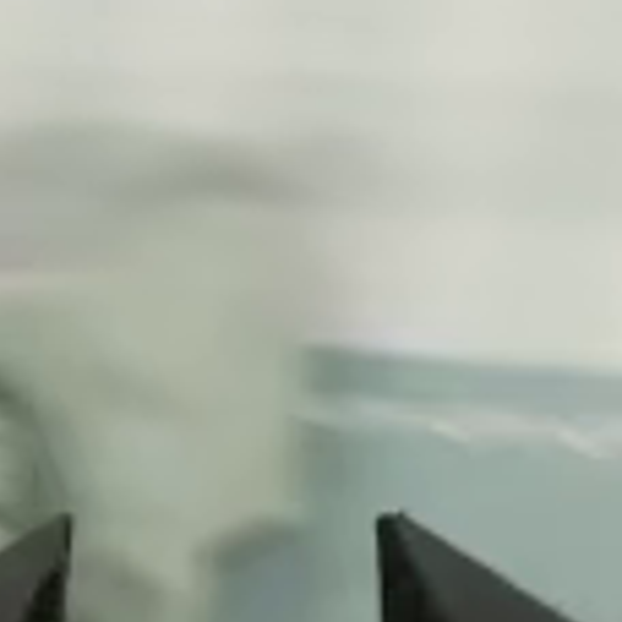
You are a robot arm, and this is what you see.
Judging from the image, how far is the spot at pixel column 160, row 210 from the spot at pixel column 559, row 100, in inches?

Approx. 5.0 inches

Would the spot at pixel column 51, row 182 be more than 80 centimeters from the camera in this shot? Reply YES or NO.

NO

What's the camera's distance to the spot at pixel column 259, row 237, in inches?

Approx. 15.4 inches

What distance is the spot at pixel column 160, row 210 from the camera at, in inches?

Approx. 15.8 inches

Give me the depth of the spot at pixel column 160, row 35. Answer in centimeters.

Approx. 39.5 centimeters

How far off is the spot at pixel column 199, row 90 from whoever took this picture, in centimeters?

Approx. 39.3 centimeters

